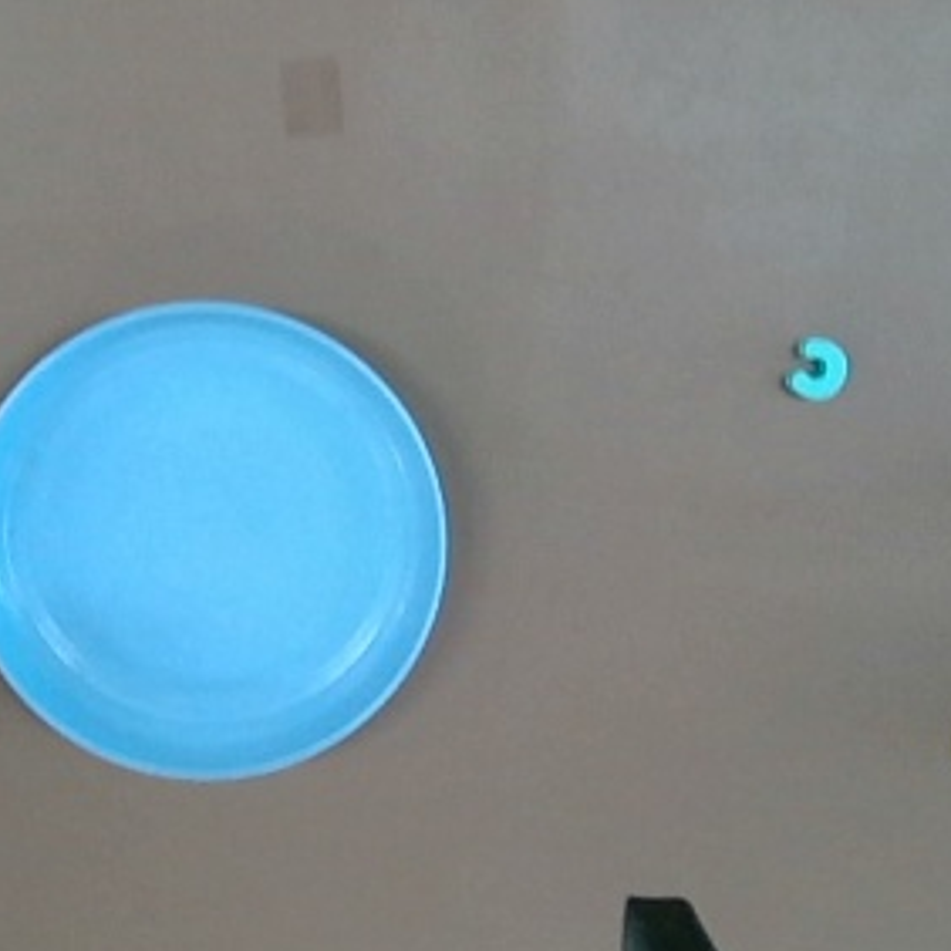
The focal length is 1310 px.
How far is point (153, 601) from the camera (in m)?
0.556
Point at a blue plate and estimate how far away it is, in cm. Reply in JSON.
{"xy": [200, 524], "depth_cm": 55.3}
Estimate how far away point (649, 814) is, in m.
0.581
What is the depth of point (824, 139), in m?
0.539
